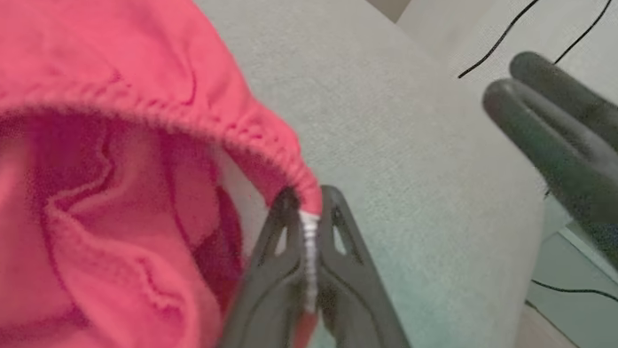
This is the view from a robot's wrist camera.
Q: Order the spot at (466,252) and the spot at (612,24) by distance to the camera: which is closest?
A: The spot at (466,252).
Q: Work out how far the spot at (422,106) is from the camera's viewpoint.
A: 365 mm.
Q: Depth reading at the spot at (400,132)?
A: 319 mm.
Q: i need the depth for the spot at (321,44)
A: 347 mm.
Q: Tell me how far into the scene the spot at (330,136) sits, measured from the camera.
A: 269 mm.
